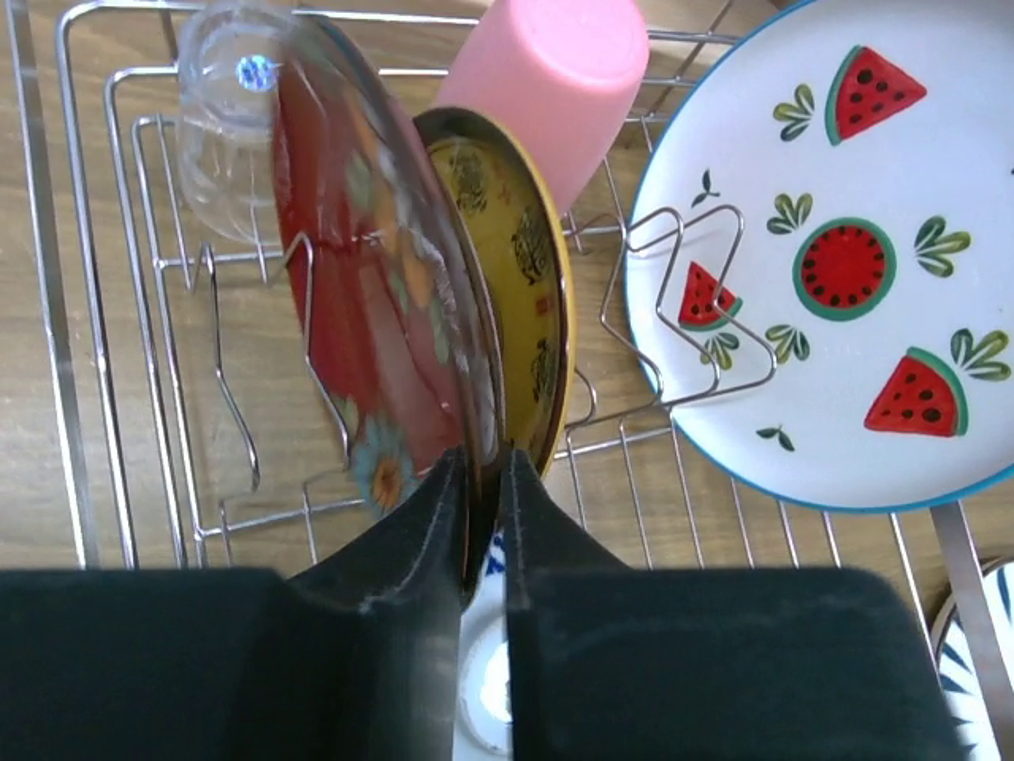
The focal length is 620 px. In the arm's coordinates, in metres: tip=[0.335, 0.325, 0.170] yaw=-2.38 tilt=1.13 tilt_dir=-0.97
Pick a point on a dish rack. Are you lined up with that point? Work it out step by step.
Dish rack: pixel (659, 506)
Where the gripper would land, going straight down: (485, 466)
Gap right in the image ≈ 0.142 m
Gap up in the image ≈ -0.004 m
Image right, in the arm's axes = (cos(yaw), sin(yaw)) = (cos(-2.38), sin(-2.38)) = (-0.724, -0.690)
Image up, in the arm's axes = (-sin(yaw), cos(yaw)) = (0.690, -0.724)
Move = gap right × image right + gap up × image up = 0.142 × (-0.724, -0.690) + (-0.004) × (0.690, -0.724) = (-0.106, -0.095) m
Goal = tip + move = (0.335, 0.325) + (-0.106, -0.095) = (0.229, 0.230) m
Length of the move = √((-0.106)² + (-0.095)²) = 0.142 m
Lined up (within 0.02 m)? 0.142 ≥ 0.02, so no
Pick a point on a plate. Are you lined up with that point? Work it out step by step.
Plate: pixel (495, 186)
Where the gripper would land, going straight down: (485, 466)
Gap right in the image ≈ 0.008 m
Gap up in the image ≈ 0.086 m
Image right, in the arm's axes = (cos(yaw), sin(yaw)) = (cos(-2.38), sin(-2.38)) = (-0.724, -0.690)
Image up, in the arm's axes = (-sin(yaw), cos(yaw)) = (0.690, -0.724)
Move = gap right × image right + gap up × image up = 0.008 × (-0.724, -0.690) + 0.086 × (0.690, -0.724) = (0.054, -0.068) m
Goal = tip + move = (0.335, 0.325) + (0.054, -0.068) = (0.389, 0.257) m
Length of the move = √(0.054² + (-0.068)²) = 0.087 m
Lined up (within 0.02 m)? 0.087 ≥ 0.02, so no
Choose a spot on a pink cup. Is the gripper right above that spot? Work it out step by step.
Pink cup: pixel (547, 67)
Where the gripper would land, going straight down: (485, 466)
Gap right in the image ≈ 0.025 m
Gap up in the image ≈ 0.129 m
Image right, in the arm's axes = (cos(yaw), sin(yaw)) = (cos(-2.38), sin(-2.38)) = (-0.724, -0.690)
Image up, in the arm's axes = (-sin(yaw), cos(yaw)) = (0.690, -0.724)
Move = gap right × image right + gap up × image up = 0.025 × (-0.724, -0.690) + 0.129 × (0.690, -0.724) = (0.071, -0.111) m
Goal = tip + move = (0.335, 0.325) + (0.071, -0.111) = (0.406, 0.214) m
Length of the move = √(0.071² + (-0.111)²) = 0.132 m
Lined up (within 0.02 m)? 0.132 ≥ 0.02, so no
